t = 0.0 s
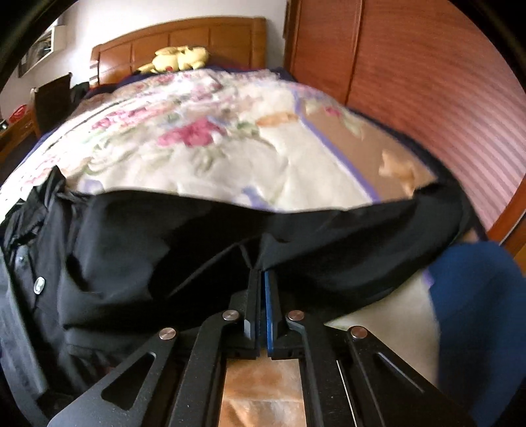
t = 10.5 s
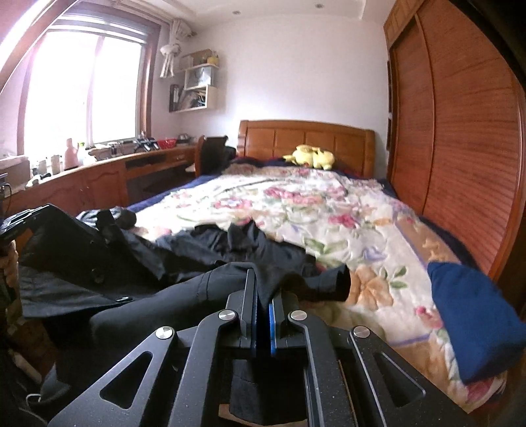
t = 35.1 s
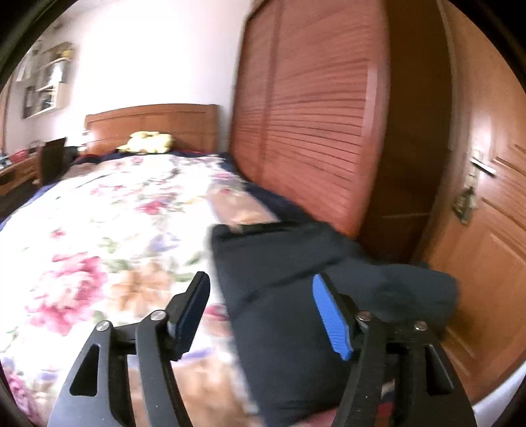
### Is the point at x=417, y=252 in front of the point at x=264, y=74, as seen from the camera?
yes

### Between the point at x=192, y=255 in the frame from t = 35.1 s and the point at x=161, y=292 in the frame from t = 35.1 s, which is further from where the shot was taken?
point at x=192, y=255 in the frame from t = 35.1 s

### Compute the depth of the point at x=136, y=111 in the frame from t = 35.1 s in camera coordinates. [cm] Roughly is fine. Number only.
142

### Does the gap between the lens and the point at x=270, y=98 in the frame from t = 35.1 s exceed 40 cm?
yes

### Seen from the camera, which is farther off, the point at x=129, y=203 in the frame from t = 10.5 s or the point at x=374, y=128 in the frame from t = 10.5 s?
point at x=374, y=128 in the frame from t = 10.5 s

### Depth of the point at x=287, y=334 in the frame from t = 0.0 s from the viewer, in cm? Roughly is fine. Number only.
7

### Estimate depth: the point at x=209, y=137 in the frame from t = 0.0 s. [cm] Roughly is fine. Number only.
37

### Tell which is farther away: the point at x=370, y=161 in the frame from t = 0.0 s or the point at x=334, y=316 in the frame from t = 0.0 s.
point at x=370, y=161 in the frame from t = 0.0 s

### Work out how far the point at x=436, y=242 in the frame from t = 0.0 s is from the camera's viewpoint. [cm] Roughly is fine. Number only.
15

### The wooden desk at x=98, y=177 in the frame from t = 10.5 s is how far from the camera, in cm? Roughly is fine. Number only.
100

